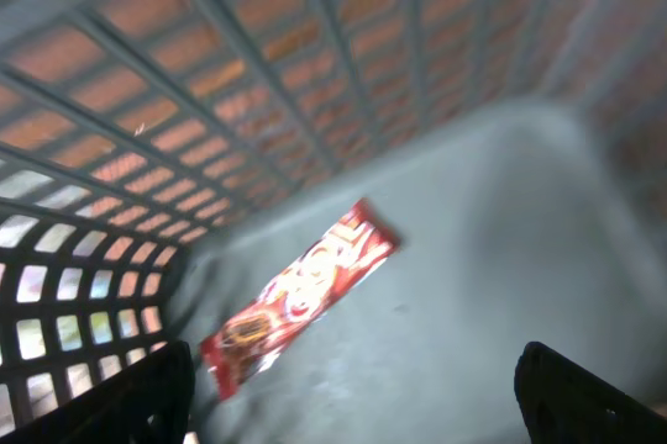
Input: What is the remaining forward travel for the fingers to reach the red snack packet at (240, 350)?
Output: About 5.9 in.
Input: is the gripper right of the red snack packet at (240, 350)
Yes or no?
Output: Yes.
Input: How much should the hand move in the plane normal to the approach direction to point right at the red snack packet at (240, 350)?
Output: Left by 3.2 in, then down by 5.6 in.
